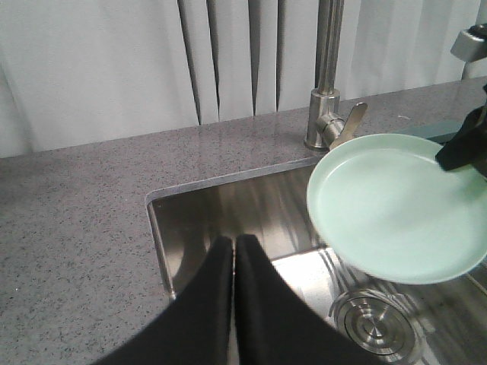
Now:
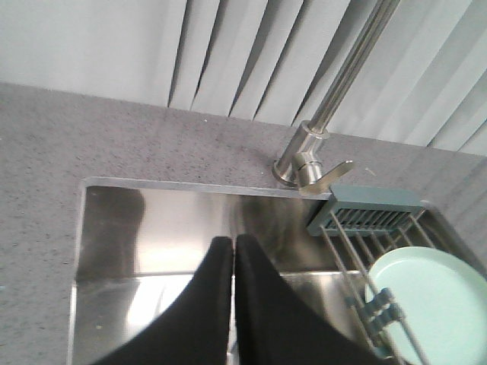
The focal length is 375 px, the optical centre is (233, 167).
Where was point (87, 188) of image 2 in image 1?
[152, 202]
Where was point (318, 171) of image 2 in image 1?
[341, 126]
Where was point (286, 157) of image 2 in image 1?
[311, 126]
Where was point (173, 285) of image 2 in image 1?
hidden
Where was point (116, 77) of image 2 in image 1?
[151, 114]
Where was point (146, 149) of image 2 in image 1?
[190, 160]
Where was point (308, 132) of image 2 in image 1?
[320, 97]
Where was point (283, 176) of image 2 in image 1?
[315, 145]
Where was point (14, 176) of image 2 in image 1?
[94, 206]
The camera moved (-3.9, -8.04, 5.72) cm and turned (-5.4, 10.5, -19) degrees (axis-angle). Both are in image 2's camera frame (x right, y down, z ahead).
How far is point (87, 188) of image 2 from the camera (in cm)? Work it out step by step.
Match in image 1: (152, 202)
Lens distortion: small
Corrected for the turn = (152, 202) rotated by (5.4, -10.5, 19) degrees = (76, 126)
Disparity in y = 126 − 188 = -62 px
Pixels from centre = 126 − 167 = -41 px
Depth = (focal length × move down − pixels from centre × move ahead) ÷ disparity = (375 × (-8.04) − (-41) × 5.72) ÷ (-62) = (-3015 − (-234.52)) ÷ (-62) = -2780.48 ÷ (-62) = 44.8 cm
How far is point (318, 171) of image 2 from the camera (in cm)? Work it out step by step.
Match in image 1: (341, 126)
Lens distortion: small
Corrected for the turn = (341, 126) rotated by (5.4, -10.5, 19) degrees = (284, 118)
Disparity in y = 118 − 171 = -53 px
Pixels from centre = 118 − 167 = -49 px
Depth = (focal length × move down − pixels from centre × move ahead) ÷ disparity = (375 × (-8.04) − (-49) × 5.72) ÷ (-53) = (-3015 − (-280.28)) ÷ (-53) = -2734.72 ÷ (-53) = 51.6 cm
